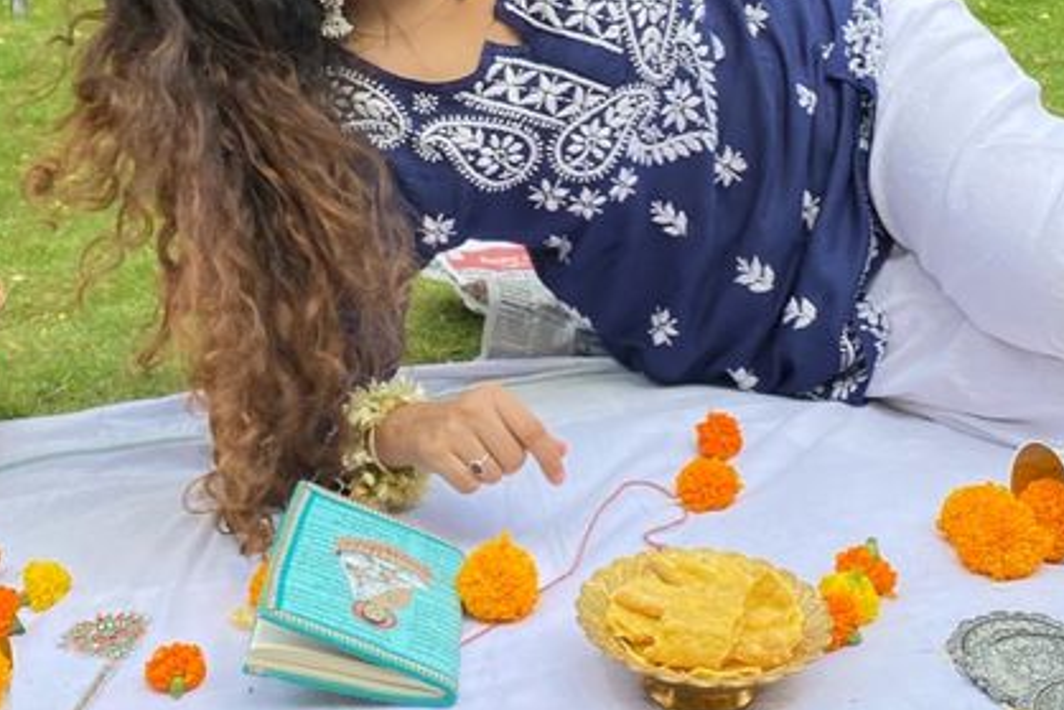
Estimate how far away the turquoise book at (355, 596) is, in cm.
117.5
